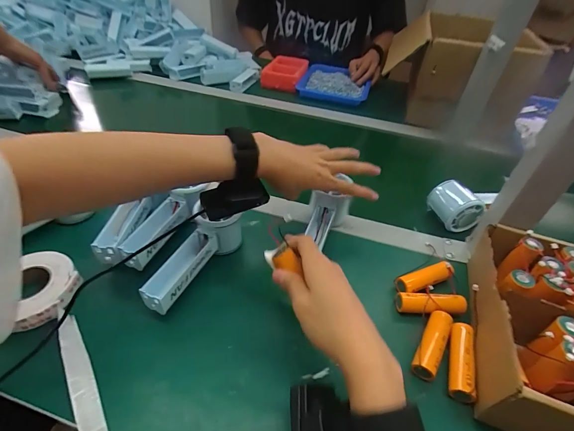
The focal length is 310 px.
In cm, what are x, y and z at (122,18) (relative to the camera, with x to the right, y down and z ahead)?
(-46.2, -55.1, 88.1)

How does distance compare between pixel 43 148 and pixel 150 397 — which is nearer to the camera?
pixel 43 148

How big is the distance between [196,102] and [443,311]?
0.732 metres

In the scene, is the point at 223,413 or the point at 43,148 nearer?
the point at 43,148

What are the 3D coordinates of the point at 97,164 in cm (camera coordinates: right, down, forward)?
(-15.4, -4.1, 25.6)

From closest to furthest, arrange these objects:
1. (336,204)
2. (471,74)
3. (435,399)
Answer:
(435,399), (336,204), (471,74)

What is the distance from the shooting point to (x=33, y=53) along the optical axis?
60.1 cm

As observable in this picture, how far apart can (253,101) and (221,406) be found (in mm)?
645

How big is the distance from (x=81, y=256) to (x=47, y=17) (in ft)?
2.808

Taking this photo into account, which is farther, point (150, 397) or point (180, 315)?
point (180, 315)

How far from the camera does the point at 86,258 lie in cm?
39.3

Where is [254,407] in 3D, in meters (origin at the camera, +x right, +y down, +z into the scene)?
(-0.029, 0.173, 0.283)

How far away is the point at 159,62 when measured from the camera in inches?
31.57

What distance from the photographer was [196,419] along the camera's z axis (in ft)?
0.896

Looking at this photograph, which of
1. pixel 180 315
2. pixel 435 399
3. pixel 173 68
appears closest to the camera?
pixel 435 399

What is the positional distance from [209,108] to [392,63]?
44.8 centimetres

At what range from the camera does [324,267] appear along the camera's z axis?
0.270 m

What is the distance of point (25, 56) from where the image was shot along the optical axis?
1.934 feet

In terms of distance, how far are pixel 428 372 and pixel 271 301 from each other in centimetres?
17.0

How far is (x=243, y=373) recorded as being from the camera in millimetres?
306

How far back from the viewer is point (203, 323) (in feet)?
1.131

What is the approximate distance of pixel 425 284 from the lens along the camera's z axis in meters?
0.368

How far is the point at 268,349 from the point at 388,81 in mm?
821
